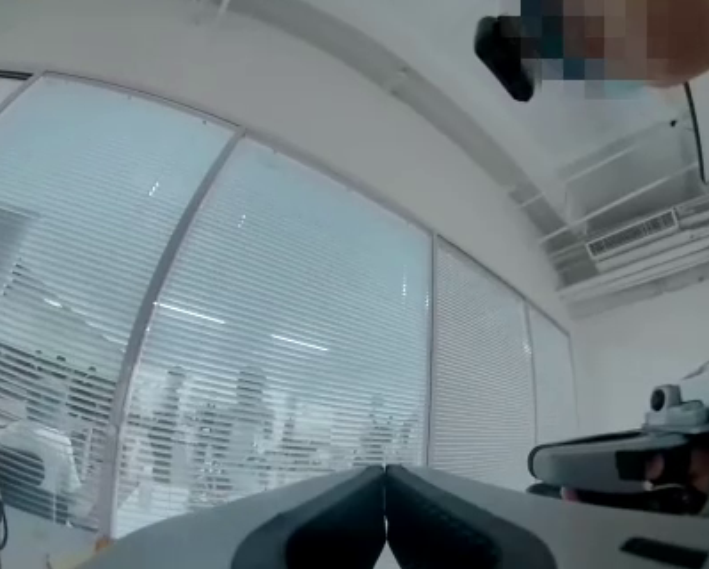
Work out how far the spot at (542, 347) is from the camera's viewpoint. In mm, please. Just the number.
1909
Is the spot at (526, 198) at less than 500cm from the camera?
Yes.
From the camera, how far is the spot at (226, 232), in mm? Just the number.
919
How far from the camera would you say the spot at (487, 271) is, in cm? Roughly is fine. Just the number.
178
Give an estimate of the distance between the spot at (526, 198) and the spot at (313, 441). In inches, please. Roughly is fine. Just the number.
119
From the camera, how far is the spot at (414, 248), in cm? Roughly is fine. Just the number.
143
